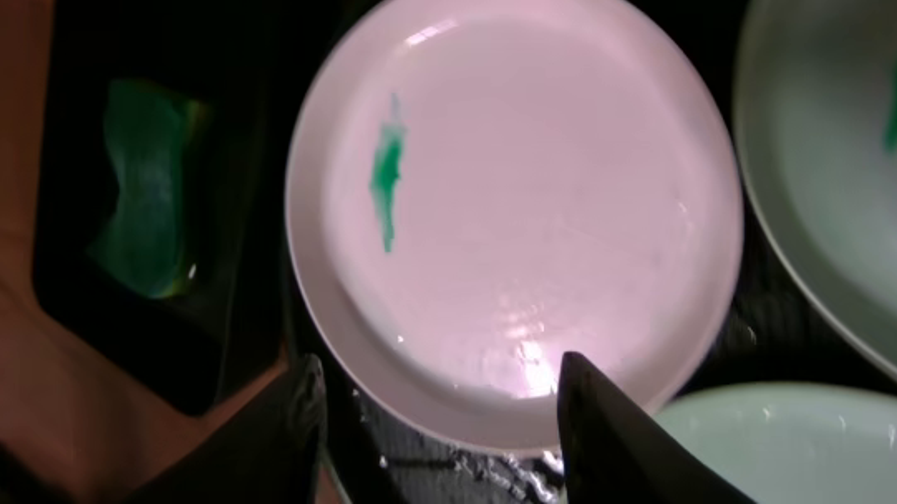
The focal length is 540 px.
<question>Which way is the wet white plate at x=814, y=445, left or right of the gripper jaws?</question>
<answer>Looks like right.</answer>
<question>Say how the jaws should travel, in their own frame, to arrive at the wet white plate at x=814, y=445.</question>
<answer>Go 11.7 cm to the right, 6.4 cm down and 4.7 cm forward.</answer>
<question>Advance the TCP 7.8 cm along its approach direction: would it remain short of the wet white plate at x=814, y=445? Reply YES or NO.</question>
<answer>NO</answer>
